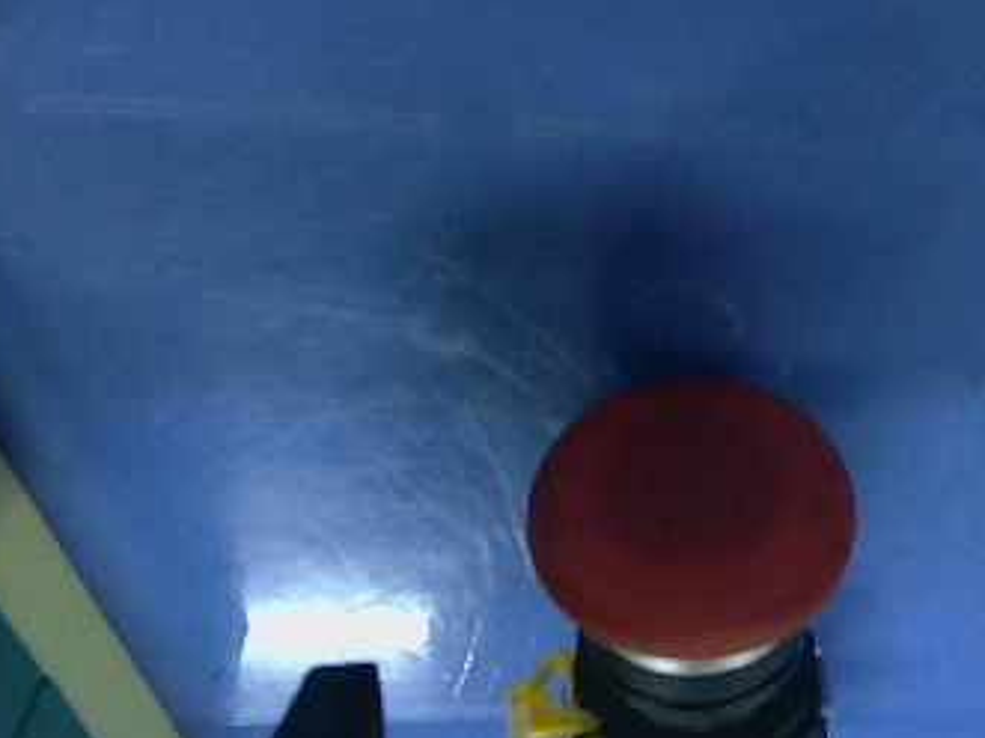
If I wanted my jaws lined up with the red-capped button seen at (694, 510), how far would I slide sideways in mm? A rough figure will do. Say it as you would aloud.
left by twelve millimetres
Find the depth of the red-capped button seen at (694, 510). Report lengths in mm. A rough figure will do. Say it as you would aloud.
one hundred fifty-seven millimetres
